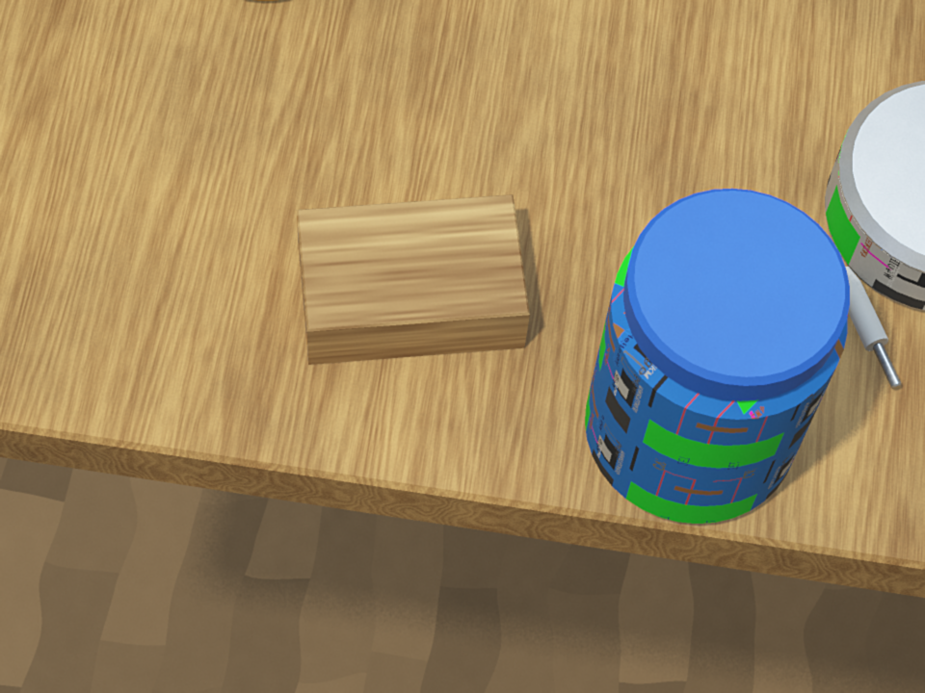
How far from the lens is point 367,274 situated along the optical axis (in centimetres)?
76.1

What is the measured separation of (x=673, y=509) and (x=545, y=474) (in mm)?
49

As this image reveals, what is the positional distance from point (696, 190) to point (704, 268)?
149 mm

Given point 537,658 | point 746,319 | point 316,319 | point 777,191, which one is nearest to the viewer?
point 746,319

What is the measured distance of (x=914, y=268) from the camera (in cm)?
76.9

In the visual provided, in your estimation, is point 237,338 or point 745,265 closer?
point 745,265

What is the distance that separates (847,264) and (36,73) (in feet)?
1.037

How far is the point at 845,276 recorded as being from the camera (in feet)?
2.206

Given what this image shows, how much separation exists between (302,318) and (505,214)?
0.083 meters

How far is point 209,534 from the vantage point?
1725 millimetres

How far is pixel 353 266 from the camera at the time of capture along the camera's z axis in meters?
0.762

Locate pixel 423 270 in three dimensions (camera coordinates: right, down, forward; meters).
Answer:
(-0.014, -0.027, 0.763)

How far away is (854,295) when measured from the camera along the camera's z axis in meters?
0.788

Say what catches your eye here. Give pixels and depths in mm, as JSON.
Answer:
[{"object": "plug", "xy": [870, 327], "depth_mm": 782}, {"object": "jar", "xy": [715, 354], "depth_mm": 657}]

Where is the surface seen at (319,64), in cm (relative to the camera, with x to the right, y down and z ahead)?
(-5.5, -10.9, 83.3)

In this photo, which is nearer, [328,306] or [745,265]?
[745,265]

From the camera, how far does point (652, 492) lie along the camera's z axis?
733 millimetres

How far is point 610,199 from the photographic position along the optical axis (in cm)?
81.2
